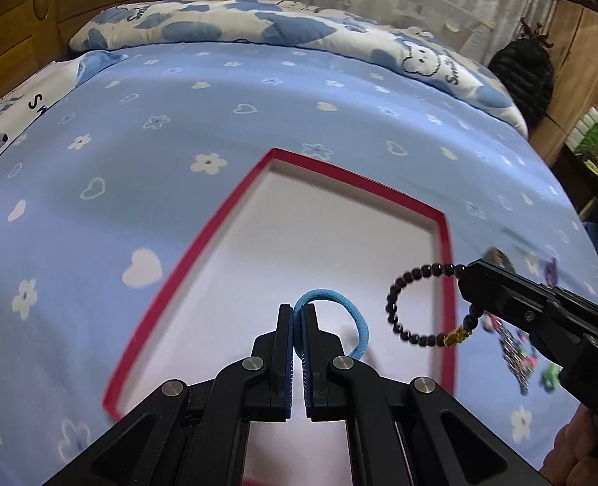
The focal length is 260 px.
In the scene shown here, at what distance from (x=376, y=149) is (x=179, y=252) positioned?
0.305 m

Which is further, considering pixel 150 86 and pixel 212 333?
pixel 150 86

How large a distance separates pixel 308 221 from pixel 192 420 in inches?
8.35

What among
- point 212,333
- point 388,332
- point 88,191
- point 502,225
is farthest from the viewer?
point 502,225

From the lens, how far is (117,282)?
0.177 metres

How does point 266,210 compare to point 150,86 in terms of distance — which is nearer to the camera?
point 266,210

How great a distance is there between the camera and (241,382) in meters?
0.067

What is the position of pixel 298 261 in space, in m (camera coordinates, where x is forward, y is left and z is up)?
(0.223, 0.001, -0.016)

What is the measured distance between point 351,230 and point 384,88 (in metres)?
0.536

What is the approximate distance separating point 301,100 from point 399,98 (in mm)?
299

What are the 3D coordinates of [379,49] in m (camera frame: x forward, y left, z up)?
(0.693, -0.280, 0.670)

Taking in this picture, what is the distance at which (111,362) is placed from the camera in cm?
13.7

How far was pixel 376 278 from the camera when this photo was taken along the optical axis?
0.744 feet

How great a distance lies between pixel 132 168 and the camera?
0.861 ft

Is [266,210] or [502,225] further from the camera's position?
[502,225]

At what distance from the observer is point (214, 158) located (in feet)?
0.957

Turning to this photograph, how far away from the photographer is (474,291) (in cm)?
9.7

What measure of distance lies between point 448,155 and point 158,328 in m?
0.511

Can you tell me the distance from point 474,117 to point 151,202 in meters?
0.953

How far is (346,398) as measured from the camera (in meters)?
0.067

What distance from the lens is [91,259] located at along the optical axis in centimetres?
18.3

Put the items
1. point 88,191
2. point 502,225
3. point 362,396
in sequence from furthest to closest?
1. point 502,225
2. point 88,191
3. point 362,396

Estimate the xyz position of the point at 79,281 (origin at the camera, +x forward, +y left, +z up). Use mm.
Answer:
(167, 193, -33)
